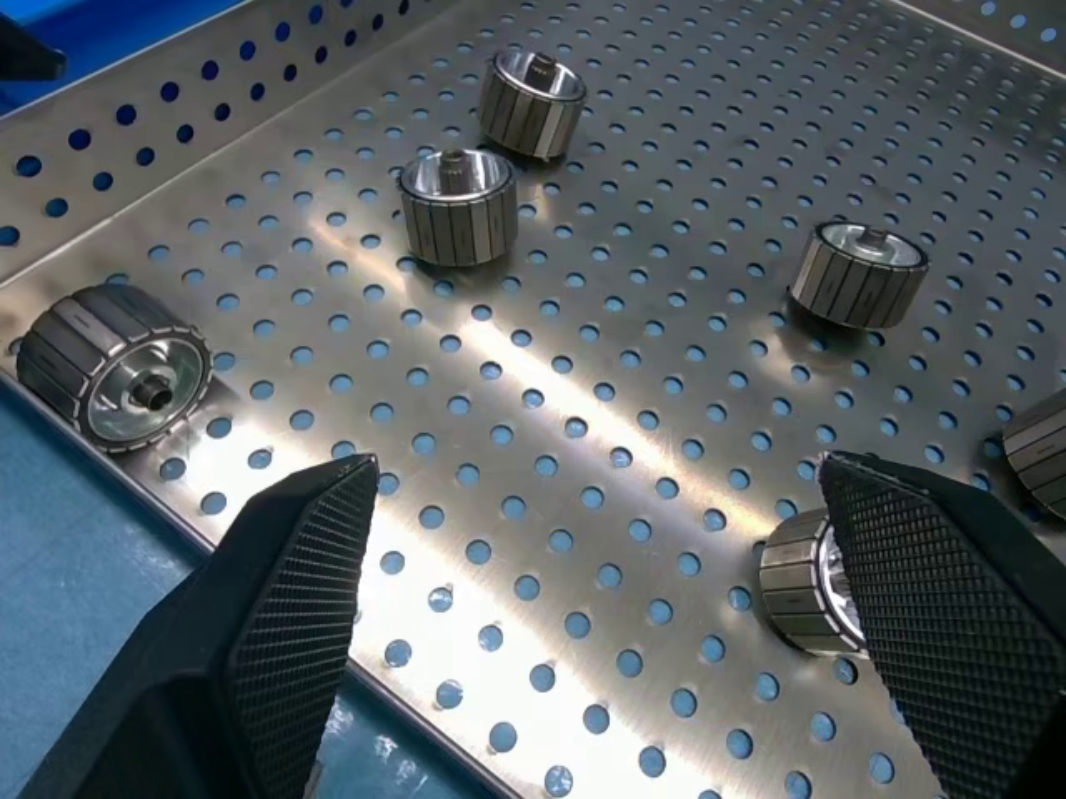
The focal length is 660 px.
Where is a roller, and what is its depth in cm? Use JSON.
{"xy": [816, 583], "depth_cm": 15.0}
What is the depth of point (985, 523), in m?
0.073
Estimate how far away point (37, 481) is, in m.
0.163
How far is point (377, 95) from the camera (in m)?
0.257
